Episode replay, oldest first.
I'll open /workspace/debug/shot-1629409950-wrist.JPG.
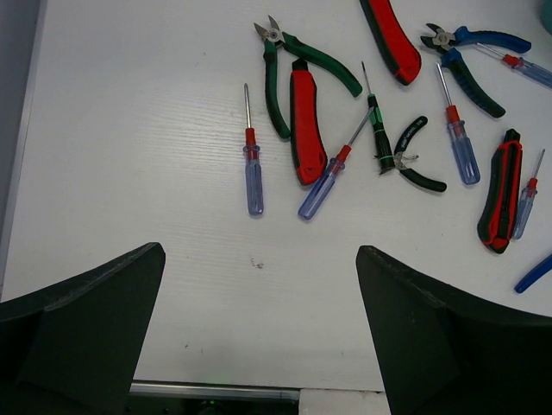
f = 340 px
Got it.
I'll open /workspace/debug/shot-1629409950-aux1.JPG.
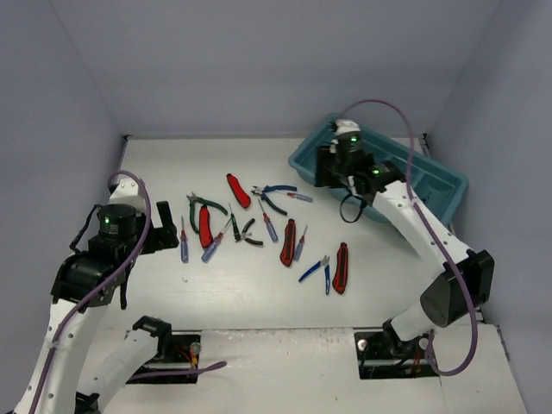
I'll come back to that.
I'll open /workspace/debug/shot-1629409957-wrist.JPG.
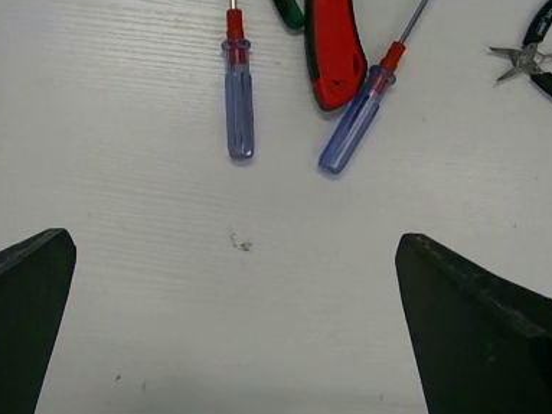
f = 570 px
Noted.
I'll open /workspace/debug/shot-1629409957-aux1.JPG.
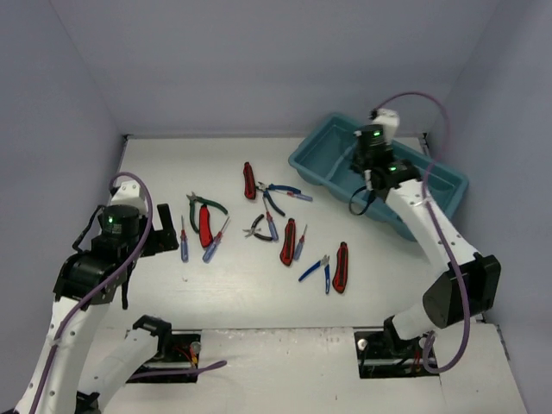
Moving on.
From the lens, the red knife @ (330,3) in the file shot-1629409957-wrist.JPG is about 375 mm away.
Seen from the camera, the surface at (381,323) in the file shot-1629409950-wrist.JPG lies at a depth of 118 mm.
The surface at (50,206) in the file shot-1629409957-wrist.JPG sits 372 mm from the camera.
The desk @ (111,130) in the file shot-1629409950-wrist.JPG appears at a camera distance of 391 mm.
